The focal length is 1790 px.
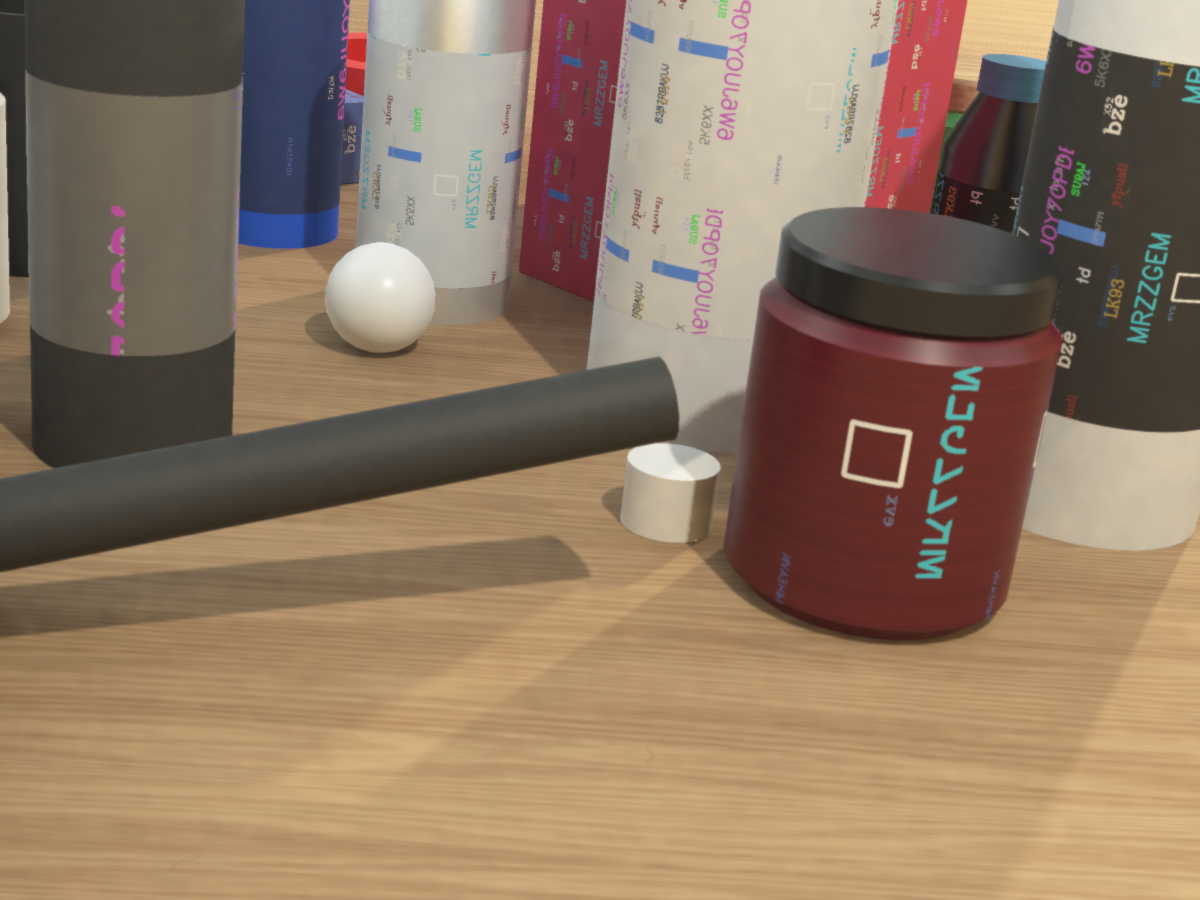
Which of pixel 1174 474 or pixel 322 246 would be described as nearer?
pixel 1174 474

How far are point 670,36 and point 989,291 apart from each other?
16.2 centimetres

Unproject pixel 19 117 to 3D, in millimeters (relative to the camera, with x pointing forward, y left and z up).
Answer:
(667, 217, 124)

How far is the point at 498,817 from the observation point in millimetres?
389

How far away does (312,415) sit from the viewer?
1.940ft

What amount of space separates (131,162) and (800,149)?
0.206 m

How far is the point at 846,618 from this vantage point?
1.568 ft

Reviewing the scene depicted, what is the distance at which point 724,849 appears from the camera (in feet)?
1.269

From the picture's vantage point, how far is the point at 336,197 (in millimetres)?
774

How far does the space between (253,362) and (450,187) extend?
0.335 feet

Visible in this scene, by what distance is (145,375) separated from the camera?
0.516 m

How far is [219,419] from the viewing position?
1.773ft

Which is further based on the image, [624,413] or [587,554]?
[587,554]

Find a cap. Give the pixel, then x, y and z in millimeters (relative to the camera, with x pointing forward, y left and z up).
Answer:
[670,493], at (522, -21, -13)

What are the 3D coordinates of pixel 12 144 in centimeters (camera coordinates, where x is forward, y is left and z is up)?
(67.1, 22.1, 11.5)

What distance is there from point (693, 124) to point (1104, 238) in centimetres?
13.1

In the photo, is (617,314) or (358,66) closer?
(617,314)

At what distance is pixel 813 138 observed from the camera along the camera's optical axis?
1.847 feet
